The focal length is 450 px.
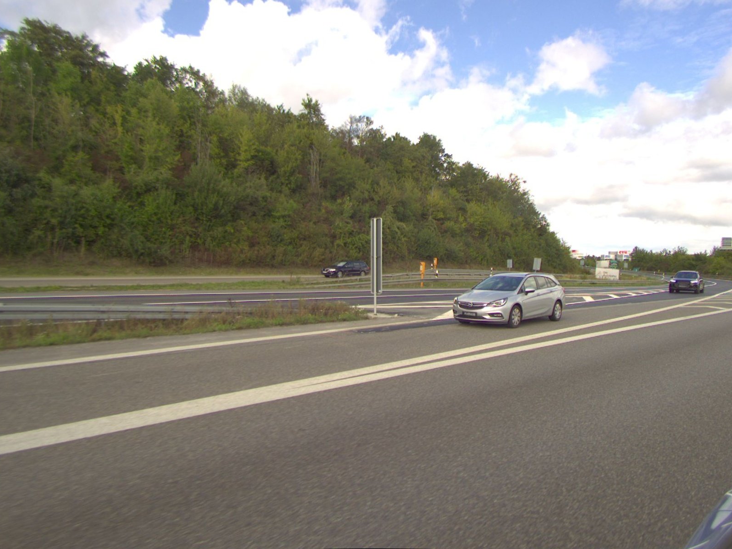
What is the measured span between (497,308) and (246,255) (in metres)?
32.2

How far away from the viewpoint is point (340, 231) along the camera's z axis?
168ft

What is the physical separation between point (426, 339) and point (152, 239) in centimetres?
3227

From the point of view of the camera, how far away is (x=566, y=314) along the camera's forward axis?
1591 cm

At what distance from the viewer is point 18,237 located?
3003cm

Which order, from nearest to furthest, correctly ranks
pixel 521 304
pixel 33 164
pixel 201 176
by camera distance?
pixel 521 304 → pixel 33 164 → pixel 201 176

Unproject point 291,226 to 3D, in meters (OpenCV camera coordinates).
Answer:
(-7.69, -4.83, 47.07)

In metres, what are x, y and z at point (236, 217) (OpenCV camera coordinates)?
(-12.41, -5.26, 44.01)

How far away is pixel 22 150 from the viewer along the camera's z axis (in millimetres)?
37575

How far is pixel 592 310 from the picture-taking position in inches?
690

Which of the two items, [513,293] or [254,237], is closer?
[513,293]

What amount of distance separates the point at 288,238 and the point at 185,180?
10.9 metres

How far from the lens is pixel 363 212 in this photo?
59034 millimetres

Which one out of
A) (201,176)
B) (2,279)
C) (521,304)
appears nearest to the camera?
(521,304)

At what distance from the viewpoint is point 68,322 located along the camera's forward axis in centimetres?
1019

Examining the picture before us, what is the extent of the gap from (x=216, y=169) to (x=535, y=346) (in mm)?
38357

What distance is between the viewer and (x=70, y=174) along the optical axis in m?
35.8

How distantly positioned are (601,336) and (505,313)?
2.44m

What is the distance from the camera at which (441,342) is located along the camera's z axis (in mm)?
9422

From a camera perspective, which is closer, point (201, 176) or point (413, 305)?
point (413, 305)

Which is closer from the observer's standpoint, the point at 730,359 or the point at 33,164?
the point at 730,359

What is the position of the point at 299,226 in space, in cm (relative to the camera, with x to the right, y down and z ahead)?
(-685, -483, 4730)

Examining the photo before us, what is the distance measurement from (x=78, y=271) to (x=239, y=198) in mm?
17178
